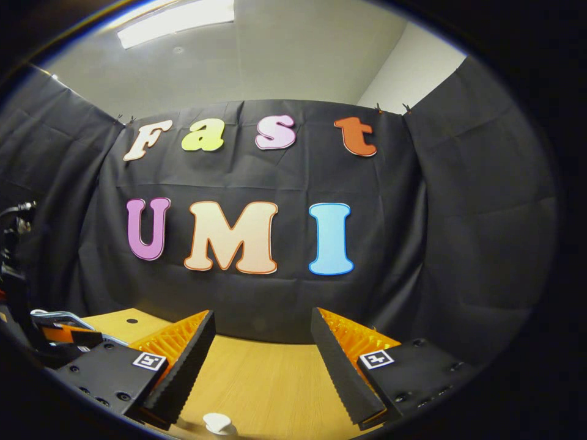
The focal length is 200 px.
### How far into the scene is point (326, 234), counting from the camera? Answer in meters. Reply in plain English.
0.737 m.

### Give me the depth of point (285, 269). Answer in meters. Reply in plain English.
0.706 m from the camera.

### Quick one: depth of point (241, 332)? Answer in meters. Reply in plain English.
Roughly 0.647 m from the viewpoint.

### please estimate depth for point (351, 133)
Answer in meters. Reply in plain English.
Its depth is about 0.844 m.

